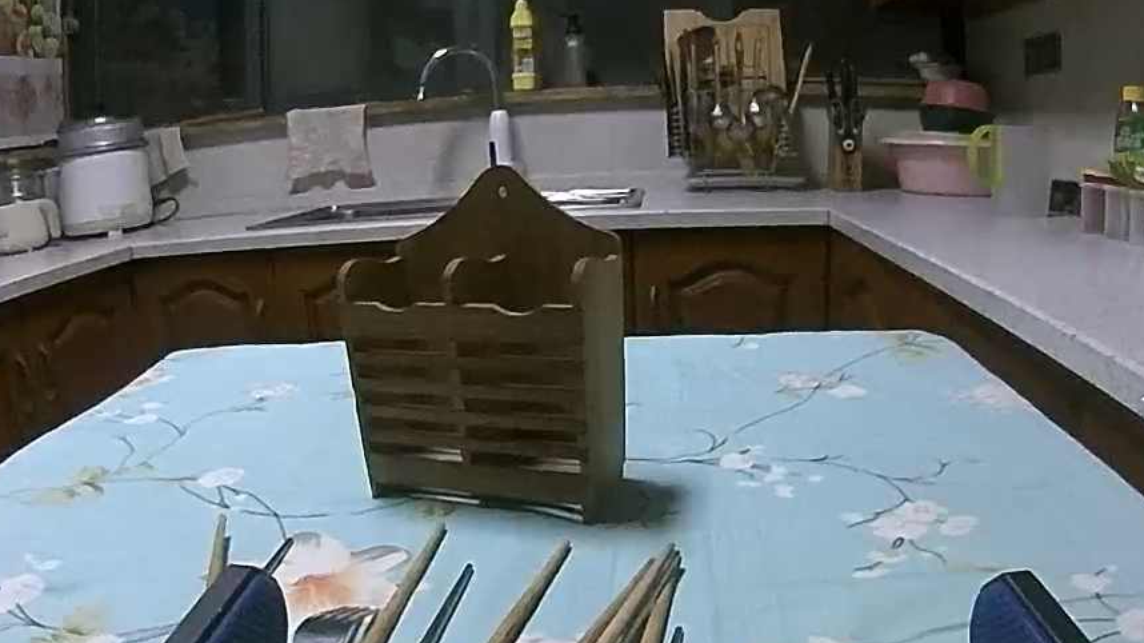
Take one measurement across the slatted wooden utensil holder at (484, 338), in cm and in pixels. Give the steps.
True span: about 18.6 cm
Opposite edges: (479, 178), (484, 499)
Apparent span = sqrt((484 - 479)^2 + (499 - 178)^2) = 321 px
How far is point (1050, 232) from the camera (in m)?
1.089
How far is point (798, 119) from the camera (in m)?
1.878
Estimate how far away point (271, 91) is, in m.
2.129
